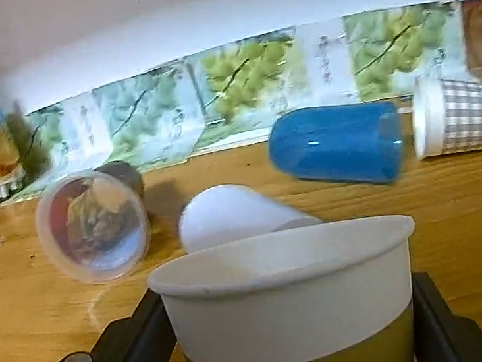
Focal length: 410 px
How wide do my fingers need to spread to hold the blue cup at pixel (351, 140)?
5.9 cm

How big is the blue cup at pixel (351, 140) along its longest side?
10.7 cm

Camera-to-white cup at pixel (227, 212) range?
23.8 cm

Camera distance of the paper cup at pixel (293, 328)?
7.3 cm

